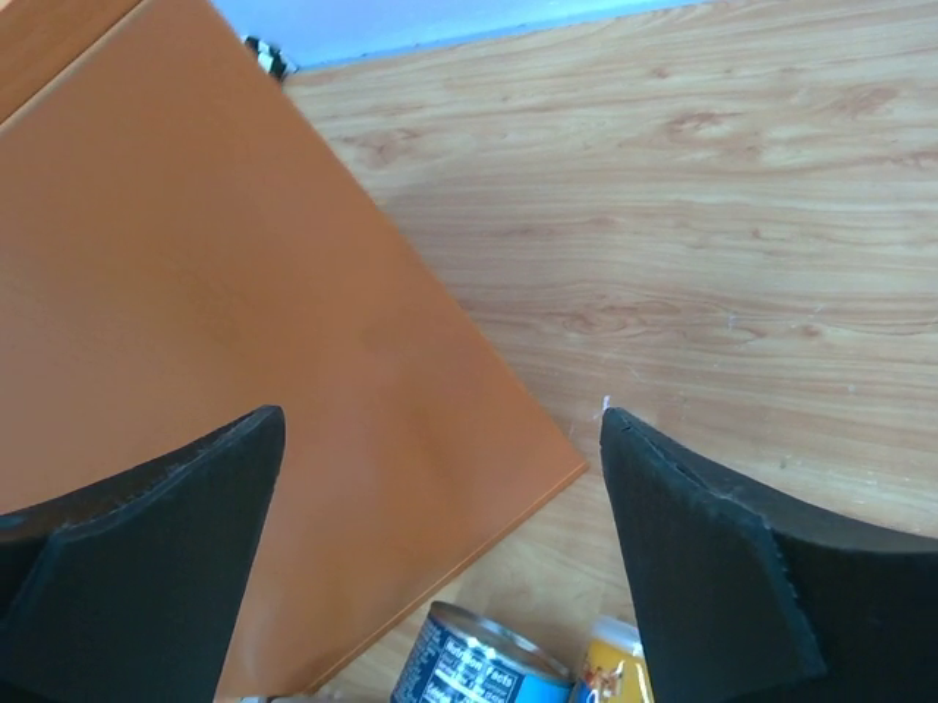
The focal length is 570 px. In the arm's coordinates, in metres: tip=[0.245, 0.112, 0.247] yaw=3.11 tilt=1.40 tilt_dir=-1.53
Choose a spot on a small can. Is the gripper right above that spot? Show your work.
Small can: pixel (471, 659)
Spot straight below the gripper: (611, 563)
Offset right in the picture ≈ -0.057 m
Offset up in the picture ≈ -0.052 m
Picture right, in the arm's axes = (cos(yaw), sin(yaw)) = (cos(3.11), sin(3.11)) = (-1.000, 0.032)
Picture up, in the arm's axes = (-sin(yaw), cos(yaw)) = (-0.032, -1.000)
Move = offset right · picture right + offset up · picture up = -0.057 · (-1.000, 0.032) + (-0.052) · (-0.032, -1.000) = (0.059, 0.050) m
Target = tip + move = (0.245, 0.112) + (0.059, 0.050) = (0.304, 0.162) m
Length of the move = √(0.059² + 0.050²) = 0.077 m
Lined up (within 0.02 m)? 0.077 ≥ 0.02, so no
